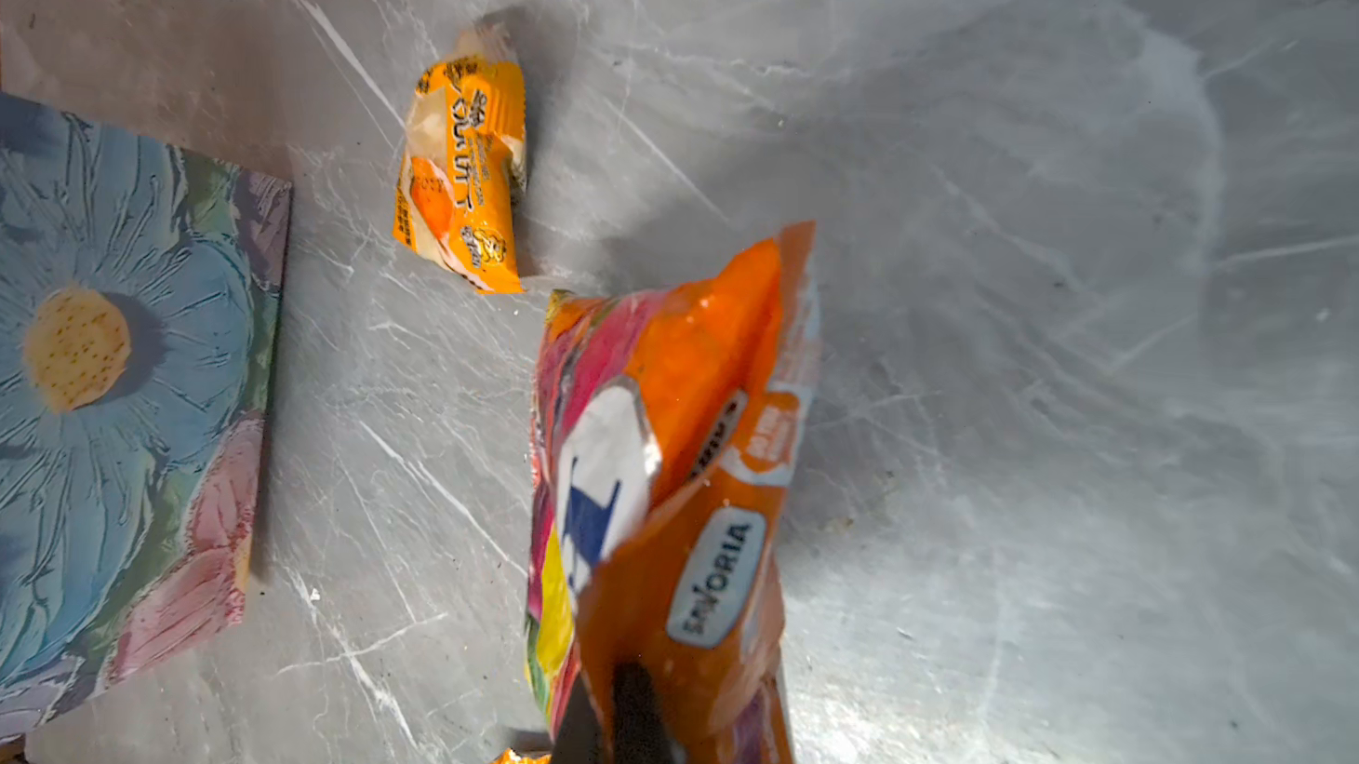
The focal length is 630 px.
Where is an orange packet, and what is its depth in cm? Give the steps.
Position in the image: (460, 182)
Opposite edges: (403, 153), (524, 159)
Span in pixels = √((524 - 403)² + (159 - 153)²) = 121 px
Actual span ≈ 4.5 cm
Depth = focal length × actual span / span in pixels = 630 × 4.5 / 121 = 23.4 cm
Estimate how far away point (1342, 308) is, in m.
0.13
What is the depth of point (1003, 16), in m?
0.16
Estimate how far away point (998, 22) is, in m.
0.16
